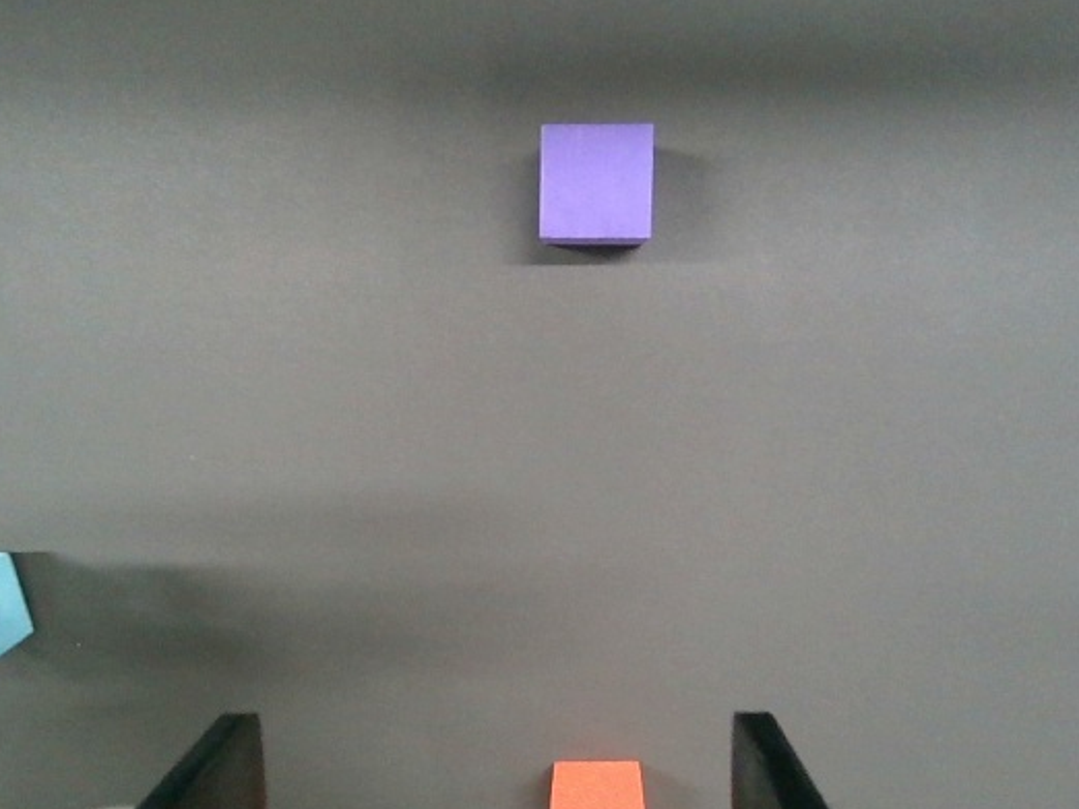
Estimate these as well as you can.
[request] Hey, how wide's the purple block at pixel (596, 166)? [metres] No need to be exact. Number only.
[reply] 0.06
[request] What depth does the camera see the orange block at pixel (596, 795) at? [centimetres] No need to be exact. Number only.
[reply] 53
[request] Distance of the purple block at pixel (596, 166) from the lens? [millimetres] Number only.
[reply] 432
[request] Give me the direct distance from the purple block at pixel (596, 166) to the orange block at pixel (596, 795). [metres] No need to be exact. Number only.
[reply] 0.39
